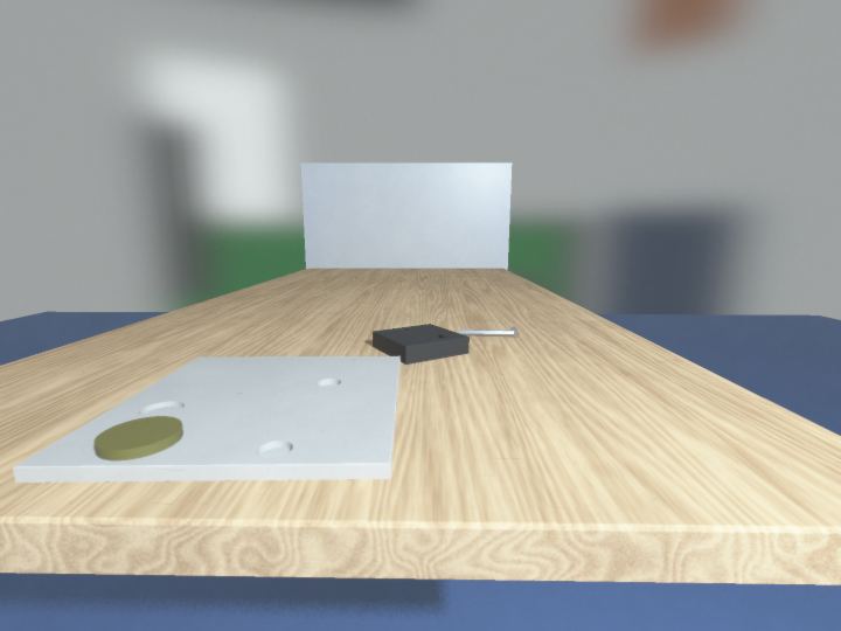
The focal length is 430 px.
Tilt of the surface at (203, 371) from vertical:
90 degrees
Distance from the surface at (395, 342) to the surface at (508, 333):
163mm
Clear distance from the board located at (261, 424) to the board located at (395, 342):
4mm
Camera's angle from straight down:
79 degrees
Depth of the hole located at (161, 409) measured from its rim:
4mm
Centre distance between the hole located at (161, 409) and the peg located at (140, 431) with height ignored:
49mm
